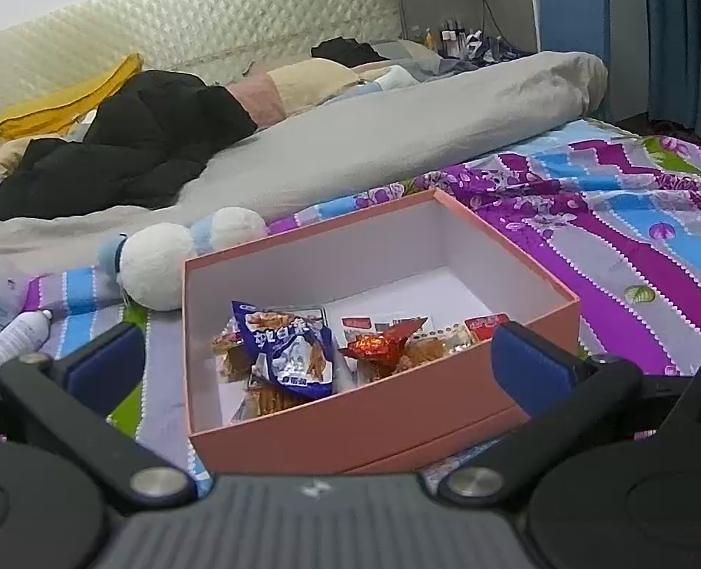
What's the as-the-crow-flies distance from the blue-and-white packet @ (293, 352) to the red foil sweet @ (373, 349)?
About 93mm
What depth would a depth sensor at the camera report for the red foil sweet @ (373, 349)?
About 512mm
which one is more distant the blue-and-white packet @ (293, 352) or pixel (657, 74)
Pixel (657, 74)
